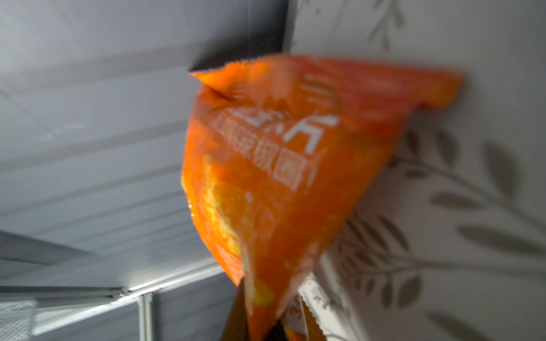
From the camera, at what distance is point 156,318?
631 millimetres

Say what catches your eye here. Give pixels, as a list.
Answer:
- small orange plastic packet (283,167)

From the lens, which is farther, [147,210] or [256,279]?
[147,210]

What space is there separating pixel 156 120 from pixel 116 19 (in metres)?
0.065

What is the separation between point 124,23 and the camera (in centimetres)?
9.0

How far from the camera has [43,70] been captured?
9.2 centimetres

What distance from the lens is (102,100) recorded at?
11.7 cm

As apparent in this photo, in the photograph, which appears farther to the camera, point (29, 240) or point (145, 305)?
point (145, 305)

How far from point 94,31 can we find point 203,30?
0.164 feet

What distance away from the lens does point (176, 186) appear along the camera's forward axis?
9.19 inches

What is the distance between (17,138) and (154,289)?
0.695 metres

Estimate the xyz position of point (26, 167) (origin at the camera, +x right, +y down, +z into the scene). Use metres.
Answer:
(-0.180, -0.002, 0.135)

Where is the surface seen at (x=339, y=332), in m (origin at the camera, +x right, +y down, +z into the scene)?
(0.030, 0.069, 0.098)

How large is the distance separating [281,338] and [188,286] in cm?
75.7

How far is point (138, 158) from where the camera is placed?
0.558ft

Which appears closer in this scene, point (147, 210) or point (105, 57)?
point (105, 57)

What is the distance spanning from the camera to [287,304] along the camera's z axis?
65 millimetres

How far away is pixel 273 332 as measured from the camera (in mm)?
64
